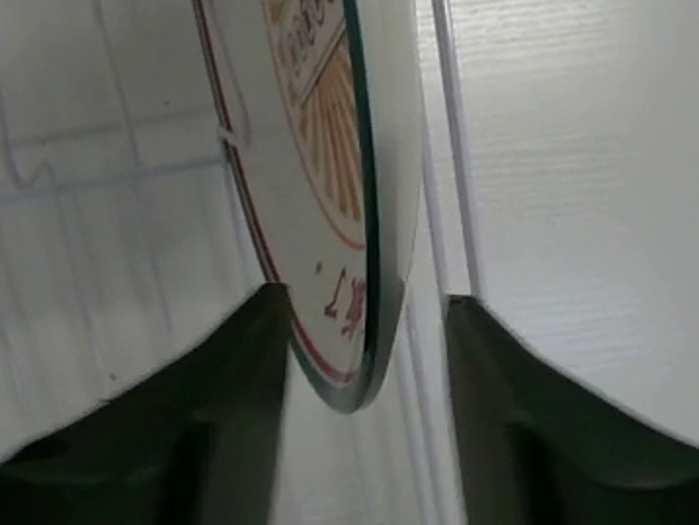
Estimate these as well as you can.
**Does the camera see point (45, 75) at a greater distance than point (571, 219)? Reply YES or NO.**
NO.

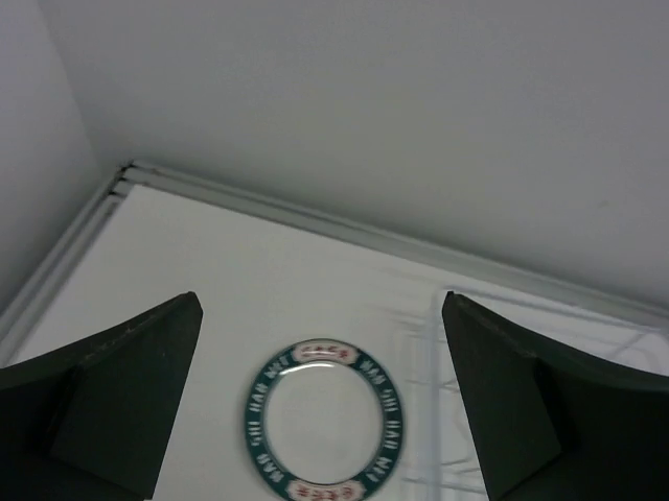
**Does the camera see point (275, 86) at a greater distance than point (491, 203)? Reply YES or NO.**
NO.

